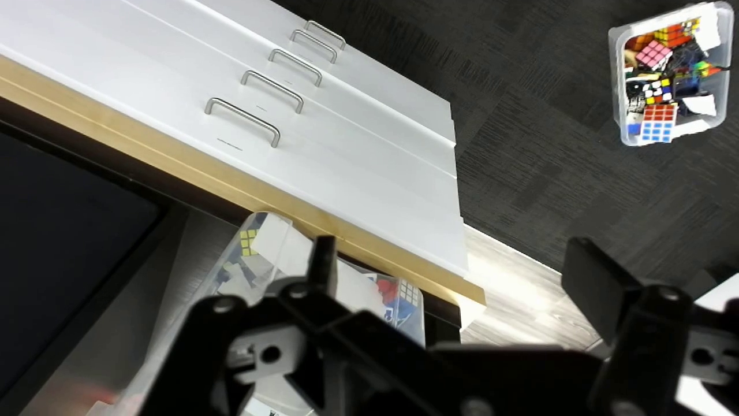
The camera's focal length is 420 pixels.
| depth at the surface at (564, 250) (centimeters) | 163 |
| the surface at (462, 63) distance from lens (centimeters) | 128 |
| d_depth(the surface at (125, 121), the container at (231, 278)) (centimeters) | 10 |
